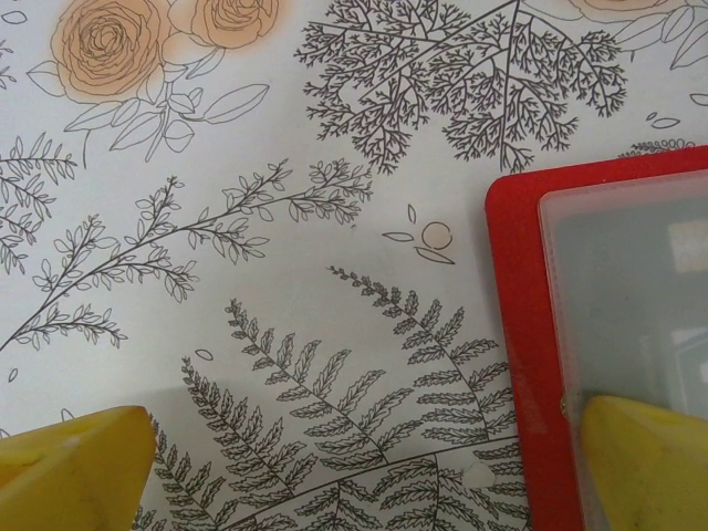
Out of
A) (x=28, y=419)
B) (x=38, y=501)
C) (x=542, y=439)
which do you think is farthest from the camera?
(x=28, y=419)

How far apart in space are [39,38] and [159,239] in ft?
0.265

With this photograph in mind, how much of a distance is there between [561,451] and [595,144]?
74 millimetres

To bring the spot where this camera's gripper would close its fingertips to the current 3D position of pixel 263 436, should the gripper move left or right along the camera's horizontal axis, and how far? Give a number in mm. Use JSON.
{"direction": "left", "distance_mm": 26}

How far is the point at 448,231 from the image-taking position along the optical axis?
0.109 metres

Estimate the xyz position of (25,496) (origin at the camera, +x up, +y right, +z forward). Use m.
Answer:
(-0.033, -0.047, 0.061)

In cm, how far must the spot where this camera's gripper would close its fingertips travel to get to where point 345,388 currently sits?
1.5

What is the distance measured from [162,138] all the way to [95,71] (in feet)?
0.110

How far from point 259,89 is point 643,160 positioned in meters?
0.100

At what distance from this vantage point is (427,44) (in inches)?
4.57

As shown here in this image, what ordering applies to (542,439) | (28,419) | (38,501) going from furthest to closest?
1. (28,419)
2. (542,439)
3. (38,501)

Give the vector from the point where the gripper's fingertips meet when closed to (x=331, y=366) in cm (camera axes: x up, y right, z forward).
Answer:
(0.9, -0.8, 1.5)

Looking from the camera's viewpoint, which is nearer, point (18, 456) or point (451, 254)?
point (18, 456)

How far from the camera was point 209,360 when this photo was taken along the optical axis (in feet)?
0.372

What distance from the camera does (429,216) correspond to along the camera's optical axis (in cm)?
11.0

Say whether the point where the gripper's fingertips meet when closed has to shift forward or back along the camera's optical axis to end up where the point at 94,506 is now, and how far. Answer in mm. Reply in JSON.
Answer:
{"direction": "back", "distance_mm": 19}

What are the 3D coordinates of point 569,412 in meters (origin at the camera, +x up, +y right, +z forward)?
(-0.033, 0.048, 0.096)

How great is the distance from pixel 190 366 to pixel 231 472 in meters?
0.029

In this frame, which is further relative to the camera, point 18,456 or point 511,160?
point 511,160

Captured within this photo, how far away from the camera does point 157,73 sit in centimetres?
12.7

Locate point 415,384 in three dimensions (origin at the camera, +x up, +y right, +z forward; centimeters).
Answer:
(-2.9, 1.4, 10.5)

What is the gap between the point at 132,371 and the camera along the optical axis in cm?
11.6

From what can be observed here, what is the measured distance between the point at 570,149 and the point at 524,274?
0.035m

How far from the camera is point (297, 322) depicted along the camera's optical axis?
0.365 feet

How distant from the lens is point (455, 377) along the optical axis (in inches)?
4.09

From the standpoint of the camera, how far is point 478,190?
4.29 inches
